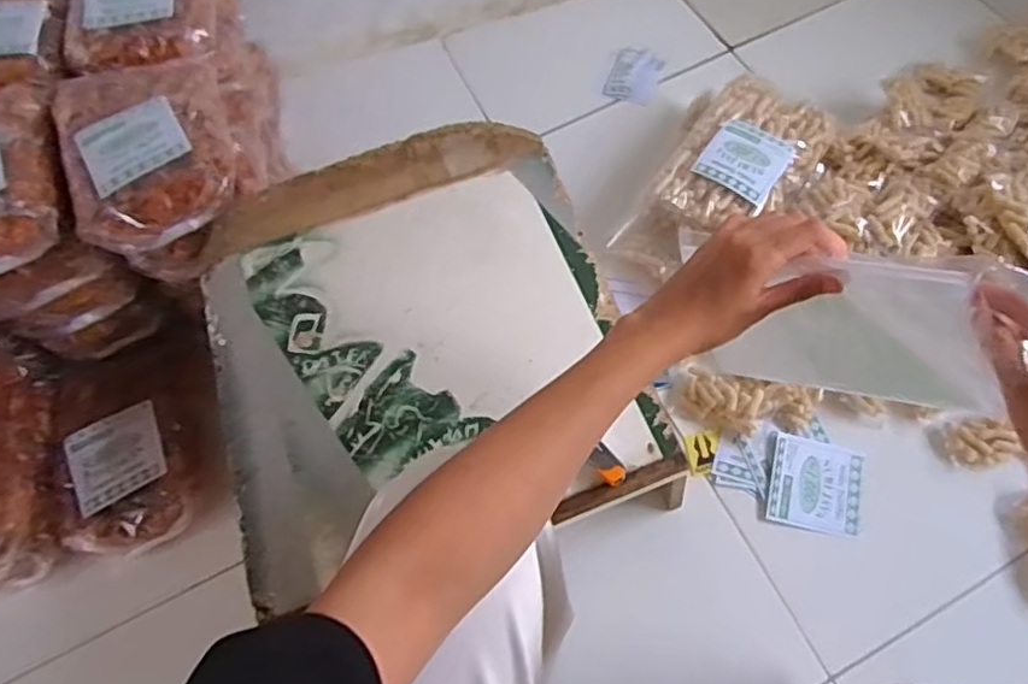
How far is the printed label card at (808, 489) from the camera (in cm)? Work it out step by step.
Edge pixels: (768, 478), (861, 490)
Real size ≈ 10.4 cm
Size in pixels = √((861 − 768)² + (490 − 478)²) = 94 px
Focal length ≈ 700 px
Depth = focal length × real size ÷ size in pixels = 700 × 10.4 ÷ 94 = 77.4 cm
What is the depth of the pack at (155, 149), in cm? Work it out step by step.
Edge pixels: (127, 69), (162, 249)
Real size ≈ 19.9 cm
Size in pixels = √((162 − 127)² + (249 − 69)²) = 183 px
Depth = focal length × real size ÷ size in pixels = 700 × 19.9 ÷ 183 = 76.1 cm
